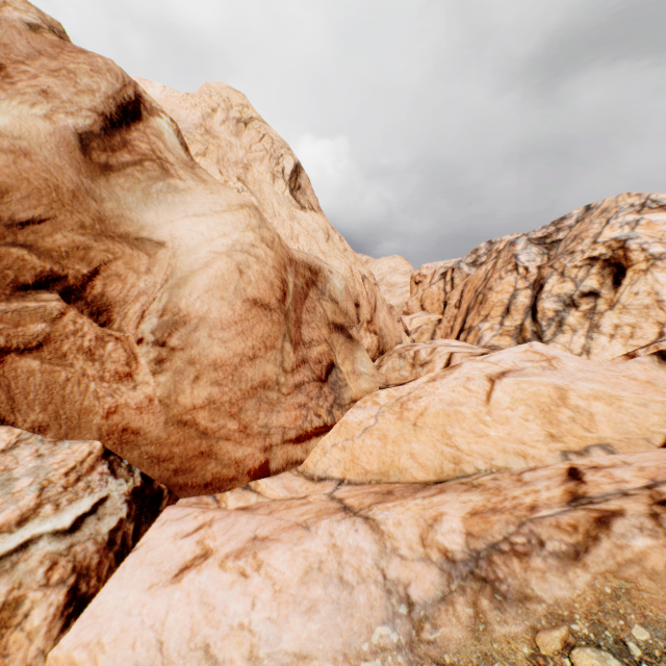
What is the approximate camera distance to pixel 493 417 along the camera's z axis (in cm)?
754

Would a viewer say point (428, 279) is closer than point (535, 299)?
No

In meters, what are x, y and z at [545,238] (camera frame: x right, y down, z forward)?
(14.80, -6.55, 23.16)

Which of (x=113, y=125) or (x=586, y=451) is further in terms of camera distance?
(x=113, y=125)

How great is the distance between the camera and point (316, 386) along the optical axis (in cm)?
882

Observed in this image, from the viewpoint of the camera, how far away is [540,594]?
357cm

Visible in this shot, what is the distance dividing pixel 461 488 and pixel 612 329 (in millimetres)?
15622

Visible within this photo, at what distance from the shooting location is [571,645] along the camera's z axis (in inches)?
132

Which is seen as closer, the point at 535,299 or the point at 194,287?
the point at 194,287

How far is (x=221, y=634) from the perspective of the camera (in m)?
4.43

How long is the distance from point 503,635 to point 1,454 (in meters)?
7.76

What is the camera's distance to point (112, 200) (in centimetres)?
730

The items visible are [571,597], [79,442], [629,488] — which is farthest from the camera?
[79,442]

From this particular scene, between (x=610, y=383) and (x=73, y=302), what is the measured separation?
1119cm

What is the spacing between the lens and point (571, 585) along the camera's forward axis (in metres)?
3.50

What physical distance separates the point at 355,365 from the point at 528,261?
57.8 feet

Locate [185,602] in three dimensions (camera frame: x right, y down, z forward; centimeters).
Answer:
(-216, 394, 488)

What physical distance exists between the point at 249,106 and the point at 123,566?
19150 millimetres

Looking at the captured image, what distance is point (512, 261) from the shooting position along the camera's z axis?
888 inches

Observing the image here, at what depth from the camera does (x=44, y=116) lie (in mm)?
6617

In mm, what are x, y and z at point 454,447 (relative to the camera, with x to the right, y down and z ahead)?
(2686, 2548, 7379)

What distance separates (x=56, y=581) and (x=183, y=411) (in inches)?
119

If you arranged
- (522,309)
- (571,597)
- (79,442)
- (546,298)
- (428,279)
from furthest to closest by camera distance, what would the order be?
1. (428,279)
2. (522,309)
3. (546,298)
4. (79,442)
5. (571,597)
